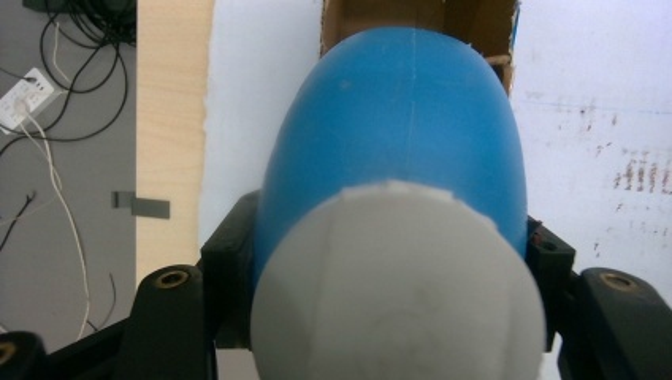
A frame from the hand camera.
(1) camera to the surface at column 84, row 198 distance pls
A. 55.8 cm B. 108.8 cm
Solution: B.
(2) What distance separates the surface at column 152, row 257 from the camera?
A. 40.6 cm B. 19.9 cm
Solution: A.
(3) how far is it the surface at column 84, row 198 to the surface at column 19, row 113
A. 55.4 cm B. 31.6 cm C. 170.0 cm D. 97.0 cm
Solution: B.
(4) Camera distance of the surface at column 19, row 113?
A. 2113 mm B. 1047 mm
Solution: B.
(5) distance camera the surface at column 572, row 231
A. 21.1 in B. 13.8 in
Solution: B.
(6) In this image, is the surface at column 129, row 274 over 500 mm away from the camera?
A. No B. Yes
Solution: B.
